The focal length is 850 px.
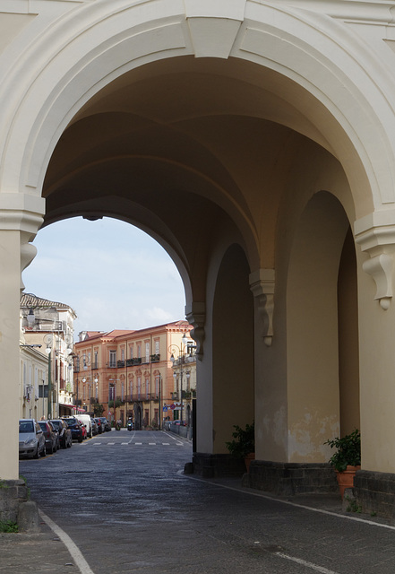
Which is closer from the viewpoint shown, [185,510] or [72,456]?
[185,510]

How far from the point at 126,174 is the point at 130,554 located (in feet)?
33.0

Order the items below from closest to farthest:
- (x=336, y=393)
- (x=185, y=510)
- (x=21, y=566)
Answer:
1. (x=21, y=566)
2. (x=185, y=510)
3. (x=336, y=393)

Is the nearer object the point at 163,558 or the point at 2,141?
the point at 163,558

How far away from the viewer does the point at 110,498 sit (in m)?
13.4

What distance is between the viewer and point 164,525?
32.0 feet

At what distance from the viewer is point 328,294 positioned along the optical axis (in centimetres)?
1408

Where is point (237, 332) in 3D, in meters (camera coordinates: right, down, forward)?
(0.90, 1.02, 18.98)

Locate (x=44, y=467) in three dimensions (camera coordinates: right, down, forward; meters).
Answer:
(-4.14, 4.88, 22.88)

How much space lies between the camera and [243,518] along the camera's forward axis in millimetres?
10273

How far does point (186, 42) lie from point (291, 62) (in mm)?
1314

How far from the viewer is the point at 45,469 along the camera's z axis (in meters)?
21.9

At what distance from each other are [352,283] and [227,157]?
3.67 meters

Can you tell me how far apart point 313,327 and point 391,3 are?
5.49m

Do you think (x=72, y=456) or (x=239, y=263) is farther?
(x=72, y=456)

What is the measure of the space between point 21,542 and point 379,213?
5.48 metres

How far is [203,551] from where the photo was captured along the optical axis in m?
7.84

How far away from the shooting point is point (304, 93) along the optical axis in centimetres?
1066

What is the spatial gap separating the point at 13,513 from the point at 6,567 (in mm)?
1848

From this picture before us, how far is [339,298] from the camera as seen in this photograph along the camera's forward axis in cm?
1594

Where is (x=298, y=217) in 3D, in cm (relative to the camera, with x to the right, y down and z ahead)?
(164, -113, 1374)

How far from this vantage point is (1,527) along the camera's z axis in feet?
28.3

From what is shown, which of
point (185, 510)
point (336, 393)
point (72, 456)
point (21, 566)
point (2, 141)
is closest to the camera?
point (21, 566)
